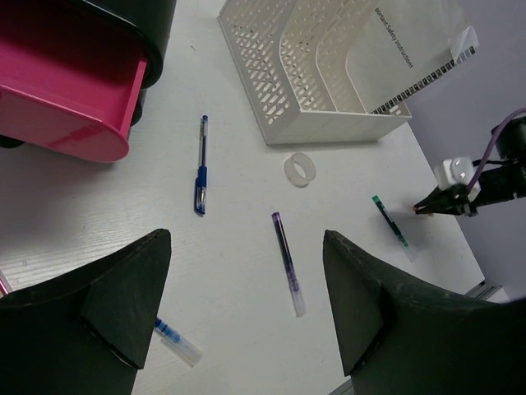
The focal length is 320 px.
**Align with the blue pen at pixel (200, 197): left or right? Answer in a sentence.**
To grasp the blue pen at pixel (200, 197), the jaws have to slide left.

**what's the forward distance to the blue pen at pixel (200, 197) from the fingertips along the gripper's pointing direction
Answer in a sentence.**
Moving straight along its axis, the tool tip reaches the level of the blue pen at pixel (200, 197) after 17.6cm.

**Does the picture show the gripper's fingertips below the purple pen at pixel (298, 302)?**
No.

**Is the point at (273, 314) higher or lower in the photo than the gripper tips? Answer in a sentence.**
In the photo, the point at (273, 314) appears lower than the gripper tips.

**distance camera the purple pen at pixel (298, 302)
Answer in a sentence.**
The distance from the camera to the purple pen at pixel (298, 302) is 42.9cm.

